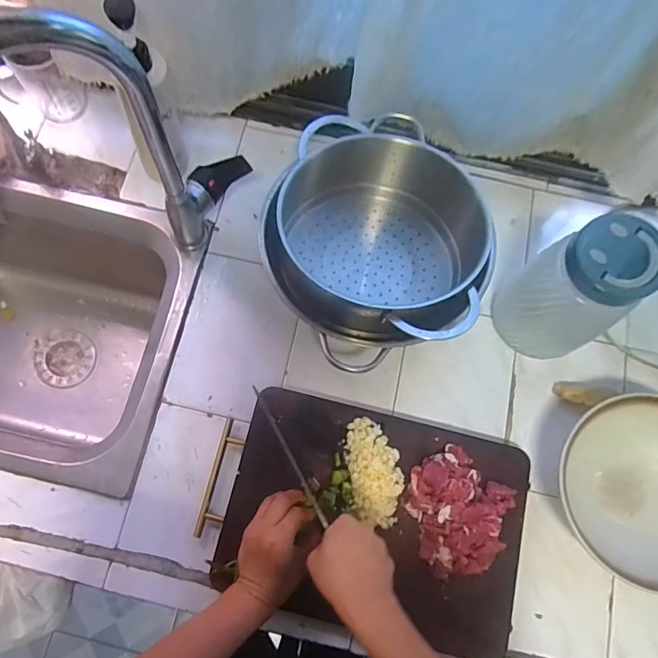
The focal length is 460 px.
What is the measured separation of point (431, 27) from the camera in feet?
1.887

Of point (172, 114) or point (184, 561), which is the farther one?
point (172, 114)

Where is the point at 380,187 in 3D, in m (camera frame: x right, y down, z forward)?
(0.057, -0.165, 0.614)

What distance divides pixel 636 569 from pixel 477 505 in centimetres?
17.5

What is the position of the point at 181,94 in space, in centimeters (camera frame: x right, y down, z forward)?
(-20.6, -30.8, 66.3)

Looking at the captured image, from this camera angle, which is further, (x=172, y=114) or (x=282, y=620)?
(x=172, y=114)

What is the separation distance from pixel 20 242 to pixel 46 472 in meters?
0.512

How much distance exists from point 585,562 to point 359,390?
0.343m

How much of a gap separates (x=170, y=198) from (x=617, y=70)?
1.751 feet

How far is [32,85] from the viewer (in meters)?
0.668

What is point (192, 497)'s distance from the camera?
537mm

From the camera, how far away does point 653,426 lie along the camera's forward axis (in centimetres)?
57.0

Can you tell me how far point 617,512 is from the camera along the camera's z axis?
56.5cm

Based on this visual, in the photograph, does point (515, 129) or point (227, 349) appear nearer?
point (227, 349)

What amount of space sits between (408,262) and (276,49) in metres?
0.317

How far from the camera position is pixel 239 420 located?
22.71 inches

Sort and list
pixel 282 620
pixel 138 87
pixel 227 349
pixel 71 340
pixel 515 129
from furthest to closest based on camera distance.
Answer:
pixel 71 340, pixel 515 129, pixel 227 349, pixel 282 620, pixel 138 87

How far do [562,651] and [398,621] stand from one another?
0.304m

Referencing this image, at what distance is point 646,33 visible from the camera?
0.574 metres

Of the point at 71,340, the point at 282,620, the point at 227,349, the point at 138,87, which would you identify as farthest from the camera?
the point at 71,340

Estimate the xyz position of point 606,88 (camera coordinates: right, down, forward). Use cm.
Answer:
(32.1, -27.2, 63.6)

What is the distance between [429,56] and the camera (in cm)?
61.0

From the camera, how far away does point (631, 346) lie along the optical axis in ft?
2.222
